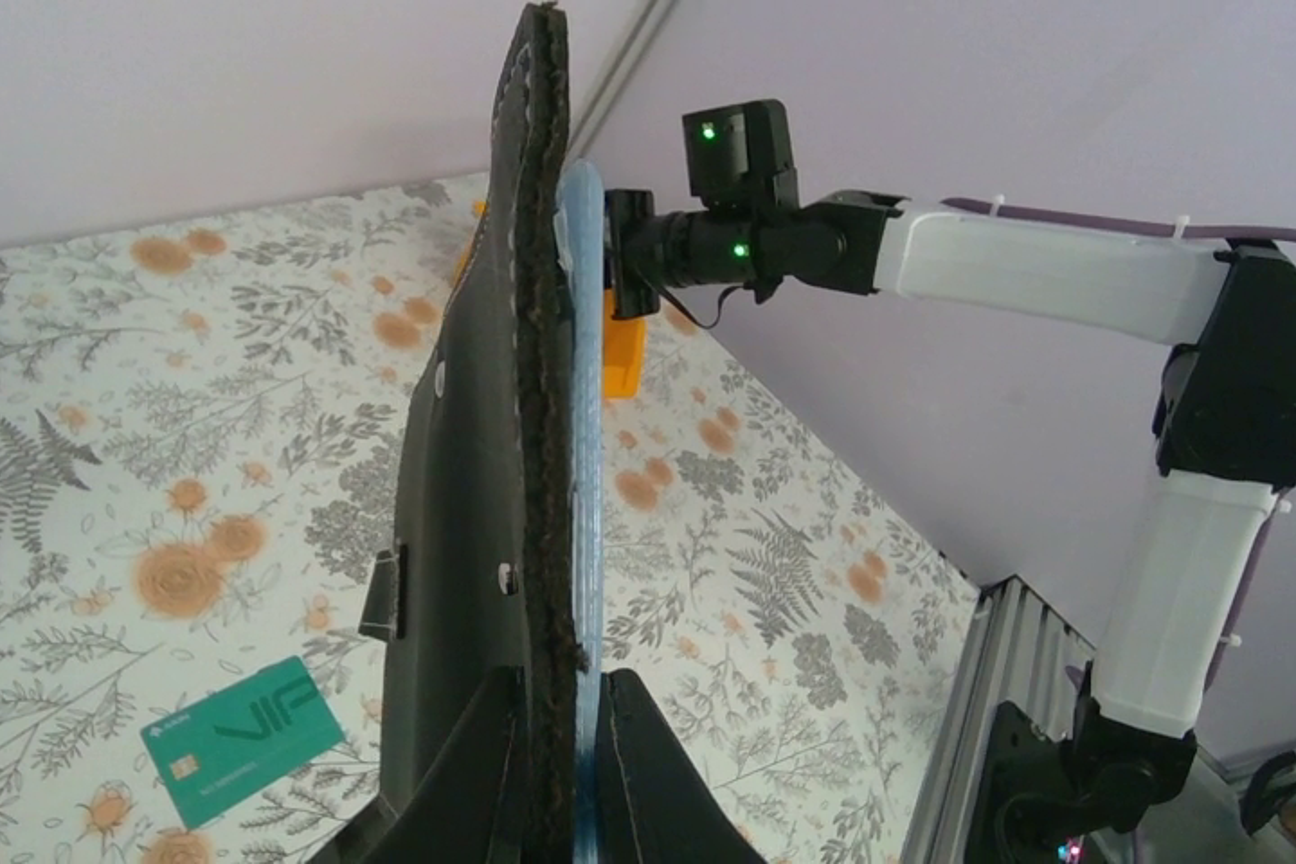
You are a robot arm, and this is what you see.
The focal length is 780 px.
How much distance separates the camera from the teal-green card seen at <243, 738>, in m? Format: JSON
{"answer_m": 0.390}
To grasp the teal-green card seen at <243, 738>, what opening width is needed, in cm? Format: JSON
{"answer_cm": 5.3}
